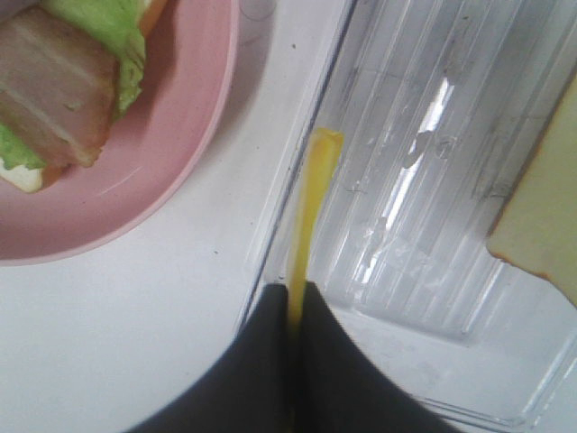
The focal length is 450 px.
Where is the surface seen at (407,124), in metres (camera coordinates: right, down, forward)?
(0.052, -0.033, 0.197)

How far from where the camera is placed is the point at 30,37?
159mm

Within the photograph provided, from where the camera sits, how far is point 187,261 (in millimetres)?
220

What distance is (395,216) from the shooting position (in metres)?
0.21

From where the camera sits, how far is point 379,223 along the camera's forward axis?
213 mm

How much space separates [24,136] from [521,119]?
0.659 feet

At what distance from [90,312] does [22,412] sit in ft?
0.26

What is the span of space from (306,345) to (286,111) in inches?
5.00

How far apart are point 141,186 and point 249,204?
1.90 inches

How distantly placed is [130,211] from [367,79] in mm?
113

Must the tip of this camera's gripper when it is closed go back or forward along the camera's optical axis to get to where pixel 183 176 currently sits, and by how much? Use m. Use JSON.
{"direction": "forward", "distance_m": 0.054}

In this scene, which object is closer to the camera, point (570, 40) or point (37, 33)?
point (37, 33)

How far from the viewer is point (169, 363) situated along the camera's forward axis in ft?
0.79

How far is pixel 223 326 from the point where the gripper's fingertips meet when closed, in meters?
0.12

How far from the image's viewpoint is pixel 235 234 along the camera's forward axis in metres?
0.22

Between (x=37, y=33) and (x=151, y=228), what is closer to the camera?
(x=37, y=33)

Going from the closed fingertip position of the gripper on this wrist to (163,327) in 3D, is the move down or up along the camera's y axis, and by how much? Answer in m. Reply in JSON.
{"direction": "down", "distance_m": 0.034}

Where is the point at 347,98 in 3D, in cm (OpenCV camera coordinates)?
(2.5, -4.3, 19.3)

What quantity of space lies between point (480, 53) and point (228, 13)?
0.10 metres

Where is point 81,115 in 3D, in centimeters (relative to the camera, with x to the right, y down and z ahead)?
(-7.6, -3.1, 16.6)

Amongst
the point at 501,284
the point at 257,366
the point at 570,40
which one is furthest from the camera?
the point at 501,284

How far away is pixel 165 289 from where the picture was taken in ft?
0.74

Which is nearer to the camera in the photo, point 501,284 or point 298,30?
point 298,30

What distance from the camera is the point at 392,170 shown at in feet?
0.67

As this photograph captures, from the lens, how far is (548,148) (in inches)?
7.47

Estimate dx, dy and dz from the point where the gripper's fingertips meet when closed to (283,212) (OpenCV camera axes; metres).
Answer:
(-0.003, -0.026, 0.092)

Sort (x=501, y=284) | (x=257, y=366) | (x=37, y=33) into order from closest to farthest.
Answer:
(x=257, y=366) → (x=37, y=33) → (x=501, y=284)
